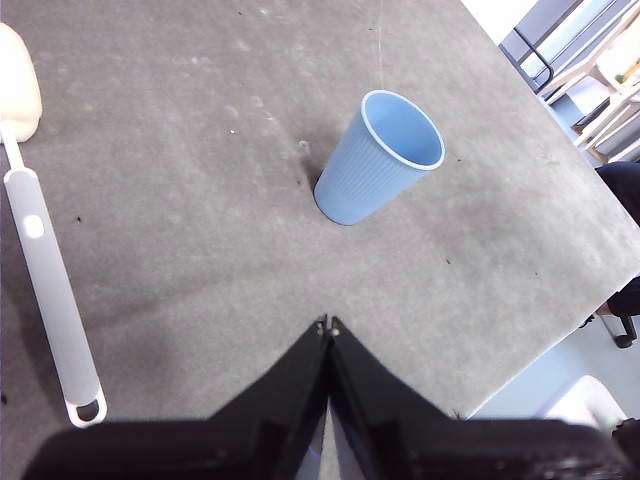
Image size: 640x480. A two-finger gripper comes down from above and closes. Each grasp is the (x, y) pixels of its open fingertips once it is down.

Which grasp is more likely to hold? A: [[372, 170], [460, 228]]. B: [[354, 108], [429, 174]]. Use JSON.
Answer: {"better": "B", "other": "finger_hits_object"}

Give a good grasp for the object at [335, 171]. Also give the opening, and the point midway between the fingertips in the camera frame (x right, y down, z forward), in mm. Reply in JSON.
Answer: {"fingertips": [[344, 114], [424, 185]], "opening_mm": 90, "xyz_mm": [48, -76, 384]}

